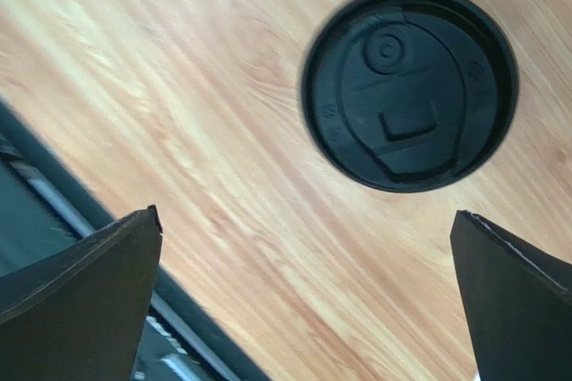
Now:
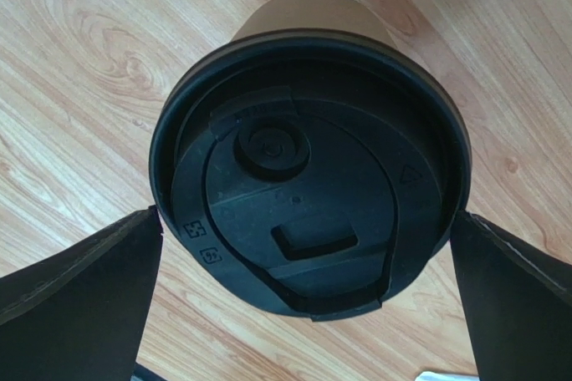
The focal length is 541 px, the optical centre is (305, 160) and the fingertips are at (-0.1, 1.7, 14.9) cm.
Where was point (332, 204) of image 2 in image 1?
[421, 94]
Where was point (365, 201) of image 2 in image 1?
[444, 92]
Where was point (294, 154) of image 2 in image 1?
[401, 55]
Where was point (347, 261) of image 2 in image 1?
[428, 144]
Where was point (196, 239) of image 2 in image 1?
[327, 119]
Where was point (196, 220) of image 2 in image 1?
[330, 103]
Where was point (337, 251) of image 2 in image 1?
[422, 134]
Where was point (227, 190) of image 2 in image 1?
[353, 80]
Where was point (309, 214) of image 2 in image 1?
[405, 103]
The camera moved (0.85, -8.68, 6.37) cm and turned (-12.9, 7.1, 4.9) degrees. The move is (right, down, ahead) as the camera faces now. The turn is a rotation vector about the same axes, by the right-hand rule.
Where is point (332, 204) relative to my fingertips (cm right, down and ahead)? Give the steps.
In image 1: (421, 94)
Lens distortion: small
With the camera's turn undone = (421, 94) rotated by (12.9, -7.1, -4.9) degrees = (345, -40)
Shift in y = -40 - 204 = -244 px
Pixels from centre = -40 - 160 = -200 px
Depth = (focal length * move down - pixels from centre * move ahead) / shift = (541 * (-8.68) - (-200) * 6.37) / (-244) = (-4695.88 - (-1274)) / (-244) = -3421.88 / (-244) = 14.0 cm
Right of the camera = (x - centre x) * depth / focal length = (332 - 305) * 14.0 / 541 = 0.7 cm
Down from the camera = (y - centre y) * depth / focal length = (204 - 160) * 14.0 / 541 = 1.1 cm
Offset = (right, down, depth) - fingertips = (0.7, 1.1, 14.0) - (-0.1, 1.7, 14.9) = (0.8, -0.6, -0.9) cm
Between the fingers? yes
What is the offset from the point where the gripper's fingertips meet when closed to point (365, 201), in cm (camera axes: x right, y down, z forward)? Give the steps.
In image 1: (444, 92)
Lens distortion: small
With the camera's turn undone = (444, 92) rotated by (12.9, -7.1, -4.9) degrees = (368, -44)
Shift in y = -44 - 201 = -245 px
Pixels from centre = -44 - 160 = -204 px
Depth = (focal length * move down - pixels from centre * move ahead) / shift = (541 * (-8.68) - (-204) * 6.37) / (-245) = (-4695.88 - (-1299.48)) / (-245) = -3396.4 / (-245) = 13.9 cm
Right of the camera = (x - centre x) * depth / focal length = (365 - 305) * 13.9 / 541 = 1.5 cm
Down from the camera = (y - centre y) * depth / focal length = (201 - 160) * 13.9 / 541 = 1.1 cm
Offset = (right, down, depth) - fingertips = (1.5, 1.1, 13.9) - (-0.1, 1.7, 14.9) = (1.6, -0.6, -1.0) cm
Between the fingers? maybe
